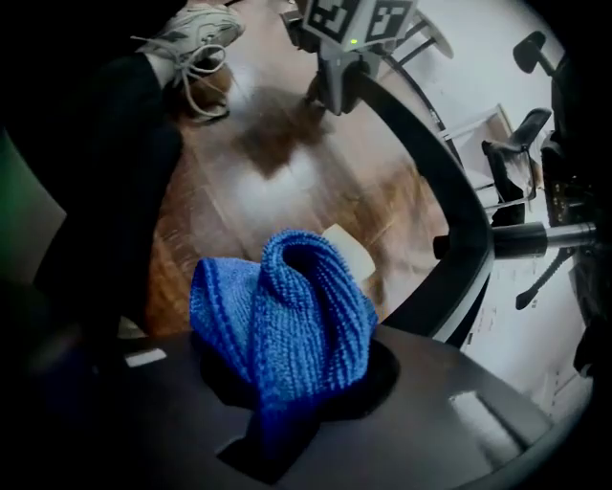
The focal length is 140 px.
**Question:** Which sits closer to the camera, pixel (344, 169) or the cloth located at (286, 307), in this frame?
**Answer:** The cloth located at (286, 307)

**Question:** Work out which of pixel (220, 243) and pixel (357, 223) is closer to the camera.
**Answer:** Pixel (220, 243)

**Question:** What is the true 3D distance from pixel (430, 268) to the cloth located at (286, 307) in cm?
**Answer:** 47 centimetres

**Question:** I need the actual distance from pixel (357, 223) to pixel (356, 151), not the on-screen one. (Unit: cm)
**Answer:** 14 centimetres

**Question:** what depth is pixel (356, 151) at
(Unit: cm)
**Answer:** 24 centimetres

